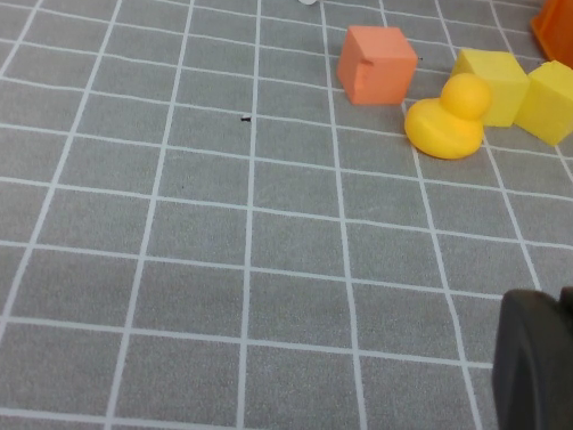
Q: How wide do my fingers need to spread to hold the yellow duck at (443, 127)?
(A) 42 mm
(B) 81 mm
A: A
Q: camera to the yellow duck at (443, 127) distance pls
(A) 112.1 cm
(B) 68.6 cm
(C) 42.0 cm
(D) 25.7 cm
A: C
